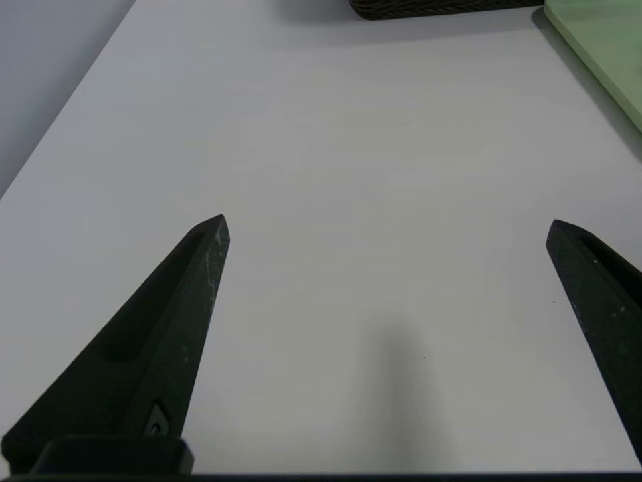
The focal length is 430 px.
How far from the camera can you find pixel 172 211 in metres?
0.273

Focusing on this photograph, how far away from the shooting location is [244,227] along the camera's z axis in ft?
0.842

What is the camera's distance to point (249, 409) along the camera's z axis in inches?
7.31

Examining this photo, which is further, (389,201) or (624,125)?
(624,125)

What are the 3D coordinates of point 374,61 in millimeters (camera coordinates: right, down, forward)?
(46, -154, 368)

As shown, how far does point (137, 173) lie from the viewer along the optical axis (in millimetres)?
304

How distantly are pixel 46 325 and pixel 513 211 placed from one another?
257mm

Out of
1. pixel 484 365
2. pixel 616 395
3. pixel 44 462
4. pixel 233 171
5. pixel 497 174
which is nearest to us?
pixel 44 462

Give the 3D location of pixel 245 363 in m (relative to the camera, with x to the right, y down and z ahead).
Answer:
(-0.034, 0.056, 0.200)

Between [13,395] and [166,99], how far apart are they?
0.802 ft

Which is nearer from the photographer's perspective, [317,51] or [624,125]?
[624,125]

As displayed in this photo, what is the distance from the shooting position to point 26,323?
0.231 m

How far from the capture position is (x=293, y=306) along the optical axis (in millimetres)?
217

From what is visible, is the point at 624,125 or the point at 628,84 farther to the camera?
the point at 628,84

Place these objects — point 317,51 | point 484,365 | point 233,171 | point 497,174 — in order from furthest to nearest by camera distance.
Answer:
point 317,51 > point 233,171 > point 497,174 > point 484,365

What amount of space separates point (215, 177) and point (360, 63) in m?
0.170

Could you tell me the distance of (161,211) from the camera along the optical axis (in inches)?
10.80

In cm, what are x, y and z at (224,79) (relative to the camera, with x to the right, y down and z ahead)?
(-8.2, -13.8, 37.4)

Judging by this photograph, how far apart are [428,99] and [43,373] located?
293mm

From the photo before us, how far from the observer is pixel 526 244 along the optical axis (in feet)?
0.729

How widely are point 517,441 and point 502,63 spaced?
298 millimetres

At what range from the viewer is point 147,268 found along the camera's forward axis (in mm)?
245

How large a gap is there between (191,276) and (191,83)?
0.324 meters
